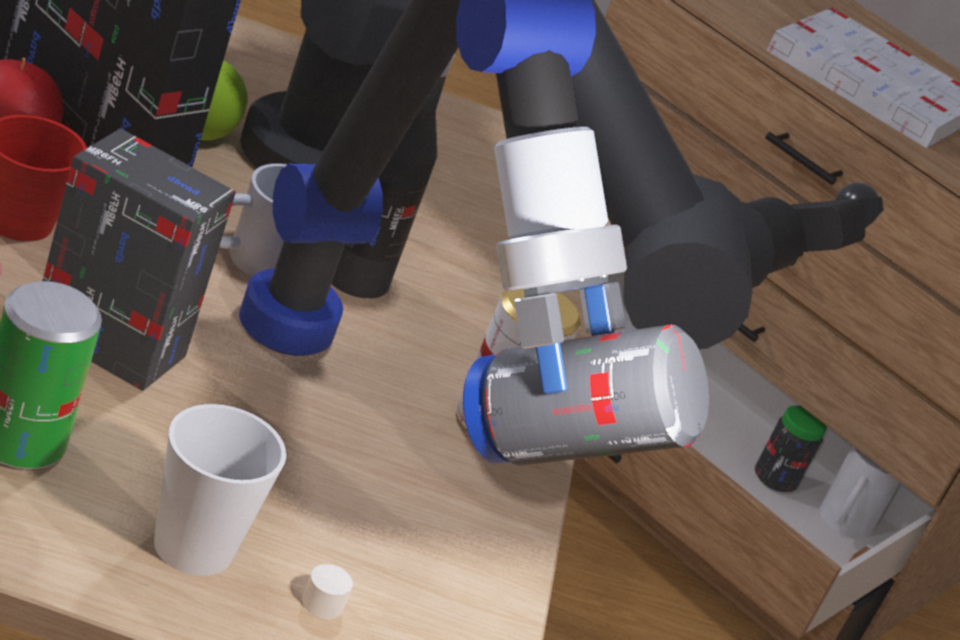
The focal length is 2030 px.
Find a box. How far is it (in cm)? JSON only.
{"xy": [138, 251], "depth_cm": 148.4}
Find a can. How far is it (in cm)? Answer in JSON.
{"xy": [43, 370], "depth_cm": 137.1}
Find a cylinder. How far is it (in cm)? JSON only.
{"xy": [327, 591], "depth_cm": 138.9}
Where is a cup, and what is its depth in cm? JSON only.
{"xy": [208, 502], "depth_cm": 134.6}
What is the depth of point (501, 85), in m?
1.283
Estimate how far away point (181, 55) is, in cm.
166.1
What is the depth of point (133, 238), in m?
1.480
